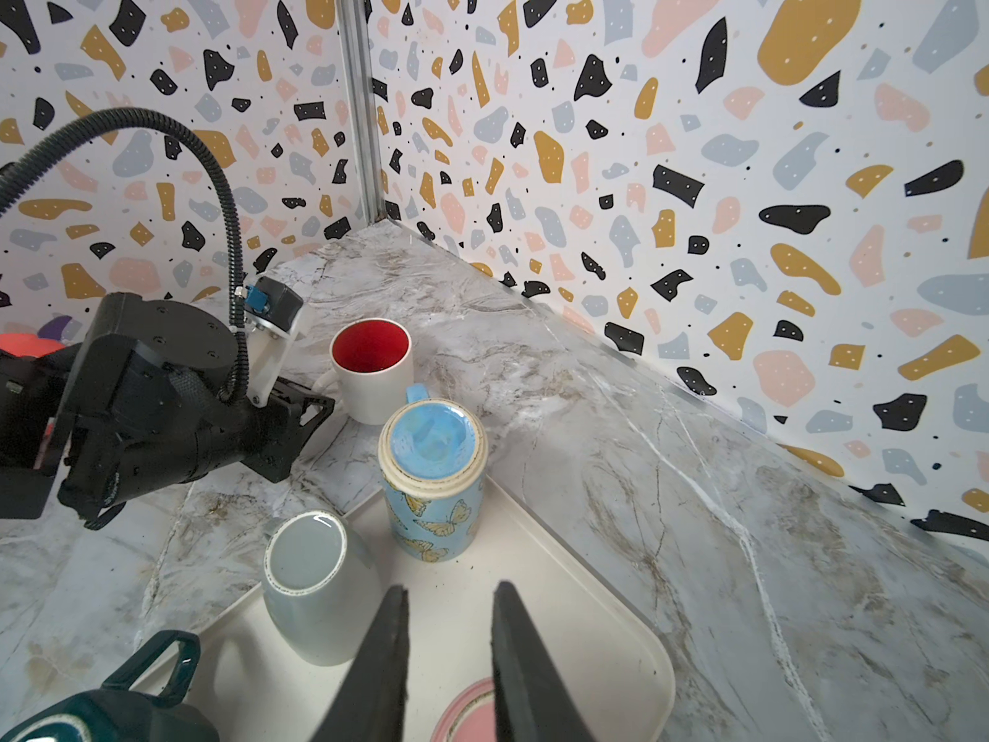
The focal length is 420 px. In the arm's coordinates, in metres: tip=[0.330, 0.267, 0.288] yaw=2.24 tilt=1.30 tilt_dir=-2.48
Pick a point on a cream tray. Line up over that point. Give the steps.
Cream tray: pixel (572, 611)
Spot straight below the gripper: below the picture
Gap right in the picture ≈ 0.103 m
Gap up in the picture ≈ 0.095 m
Picture right, in the arm's axes = (cos(yaw), sin(yaw)) = (cos(2.24), sin(2.24)) = (-0.620, 0.784)
Picture up, in the arm's axes = (-sin(yaw), cos(yaw)) = (-0.784, -0.620)
Move = gap right × picture right + gap up × picture up = 0.103 × (-0.620, 0.784) + 0.095 × (-0.784, -0.620) = (-0.138, 0.022) m
Goal = tip + move = (0.330, 0.267) + (-0.138, 0.022) = (0.192, 0.289) m
Distance to move = √((-0.138)² + 0.022²) = 0.140 m
Lined up already (within 0.02 m)? 0.140 ≥ 0.02, so no
